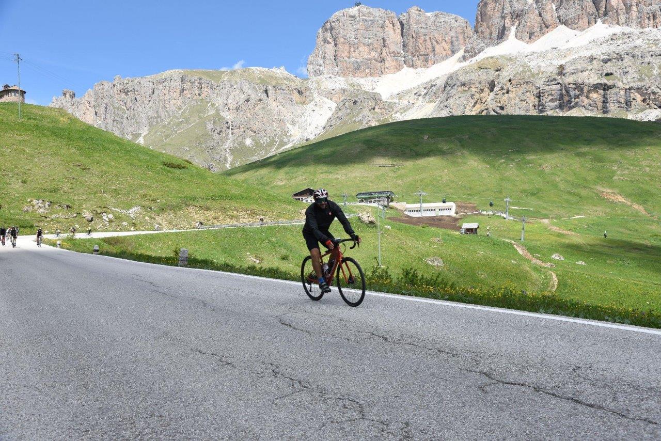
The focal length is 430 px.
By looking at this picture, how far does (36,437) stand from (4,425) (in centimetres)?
61

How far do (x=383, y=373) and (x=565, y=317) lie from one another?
5.56m

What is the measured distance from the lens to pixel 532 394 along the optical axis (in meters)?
4.91

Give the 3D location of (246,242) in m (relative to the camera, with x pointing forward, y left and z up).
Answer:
(48.81, 9.56, -2.49)

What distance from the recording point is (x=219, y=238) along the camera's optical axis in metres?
48.2

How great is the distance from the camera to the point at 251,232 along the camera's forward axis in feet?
171

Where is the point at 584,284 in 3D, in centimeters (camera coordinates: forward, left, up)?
(4997, -2948, -745)

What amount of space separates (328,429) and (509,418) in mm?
1831

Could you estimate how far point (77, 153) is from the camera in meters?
76.3

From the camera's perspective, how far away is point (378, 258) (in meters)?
49.8

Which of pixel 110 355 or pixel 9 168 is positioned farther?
pixel 9 168

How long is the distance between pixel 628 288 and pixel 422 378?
175 ft

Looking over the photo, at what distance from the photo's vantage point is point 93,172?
69562 millimetres

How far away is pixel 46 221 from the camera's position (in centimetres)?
5228

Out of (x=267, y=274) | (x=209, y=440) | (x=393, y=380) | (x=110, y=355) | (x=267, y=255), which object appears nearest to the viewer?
(x=209, y=440)

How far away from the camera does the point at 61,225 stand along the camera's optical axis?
169ft

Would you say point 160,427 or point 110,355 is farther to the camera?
point 110,355

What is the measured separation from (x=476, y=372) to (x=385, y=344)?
1805mm

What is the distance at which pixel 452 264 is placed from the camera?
51.7 meters

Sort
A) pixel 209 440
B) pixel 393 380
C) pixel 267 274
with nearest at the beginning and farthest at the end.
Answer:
pixel 209 440
pixel 393 380
pixel 267 274

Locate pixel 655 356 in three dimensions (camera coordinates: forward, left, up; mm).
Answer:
(6184, -4656, -1945)

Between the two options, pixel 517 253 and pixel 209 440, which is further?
pixel 517 253

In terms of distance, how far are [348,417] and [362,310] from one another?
581 centimetres
